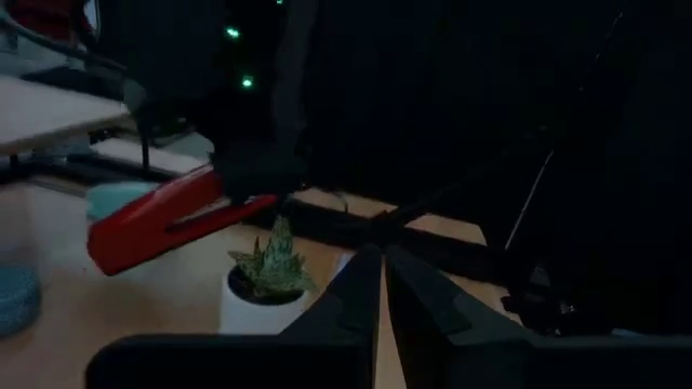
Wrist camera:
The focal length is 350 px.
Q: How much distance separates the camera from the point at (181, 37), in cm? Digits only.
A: 18.7
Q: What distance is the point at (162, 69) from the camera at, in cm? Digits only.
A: 19.6
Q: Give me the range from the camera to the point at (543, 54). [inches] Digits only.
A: 20.8
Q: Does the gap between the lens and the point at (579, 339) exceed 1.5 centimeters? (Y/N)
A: Y
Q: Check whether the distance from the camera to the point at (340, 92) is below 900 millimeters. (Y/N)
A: Y
